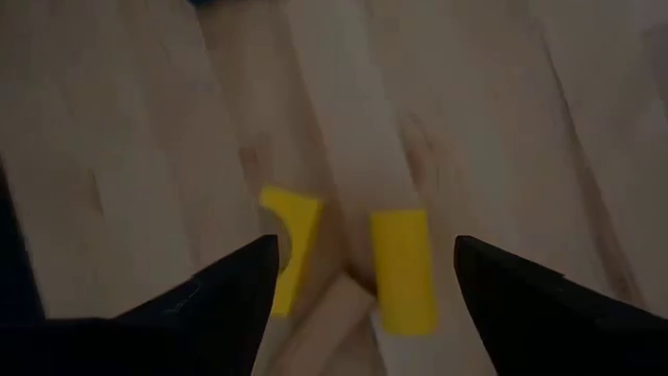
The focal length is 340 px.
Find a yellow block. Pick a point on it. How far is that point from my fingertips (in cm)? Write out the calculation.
Where the fingertips would meet: at (370, 247), depth: about 10.9 cm
Yellow block: at (400, 230), depth: about 16.9 cm
Ahead = object depth - fingertip depth = 16.9 - 10.9 = 6.0 cm
Right of the fingertips: about 2.1 cm
Down from the fingertips: about 0.2 cm
Straight-line distance = sqrt(ahead^2 + right^2 + down^2) = sqrt(6.0^2 + 2.1^2 + 0.2^2) = 6.4 cm
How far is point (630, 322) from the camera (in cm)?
5.5
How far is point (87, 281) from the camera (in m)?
0.209
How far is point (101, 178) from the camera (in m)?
0.209
